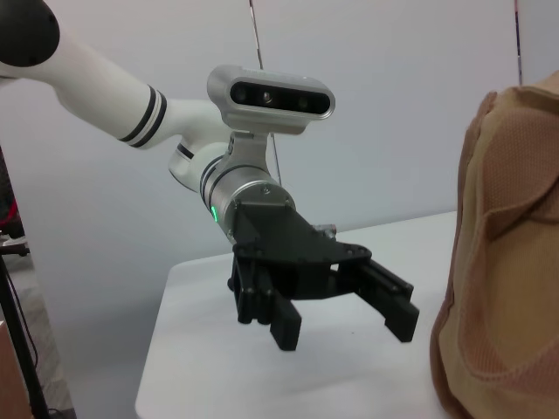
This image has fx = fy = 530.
I'm trying to figure out how much farther back the spot at pixel x=15, y=323 is than the spot at pixel x=323, y=288. Any idea? (Unit: m) -> 1.21 m
how far the spot at pixel x=181, y=31 from the spot at pixel x=15, y=323
(Unit: m) -> 1.16 m
From this vantage point, how far off is the spot at pixel x=327, y=334? (Unit: m) -> 0.50 m
Length of the straight line joining the spot at pixel x=359, y=107 and the spot at pixel x=329, y=85? (Unit: m) -> 0.06 m
What's the camera depth reading for the spot at pixel x=181, y=31? (Unit: m) -> 0.77 m
